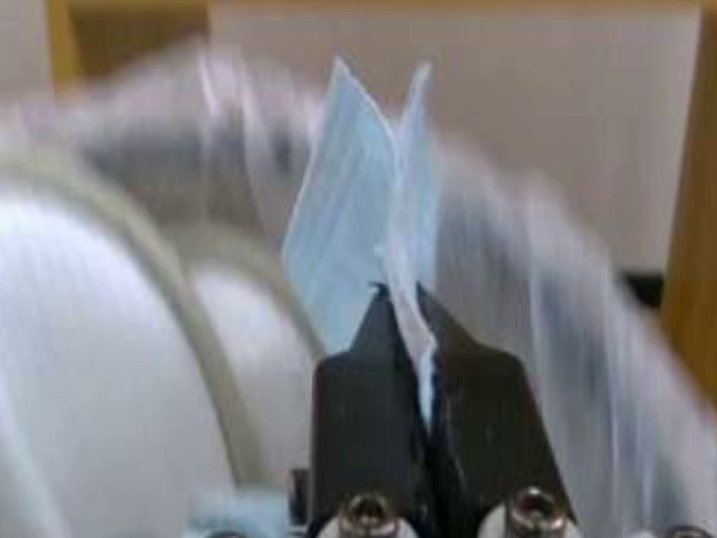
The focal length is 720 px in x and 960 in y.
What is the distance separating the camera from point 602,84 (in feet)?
3.658

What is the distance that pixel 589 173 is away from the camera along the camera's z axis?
1.150 meters

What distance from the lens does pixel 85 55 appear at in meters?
0.478

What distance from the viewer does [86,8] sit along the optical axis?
0.467m

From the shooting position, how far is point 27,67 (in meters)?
1.090

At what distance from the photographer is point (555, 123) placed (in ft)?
3.704
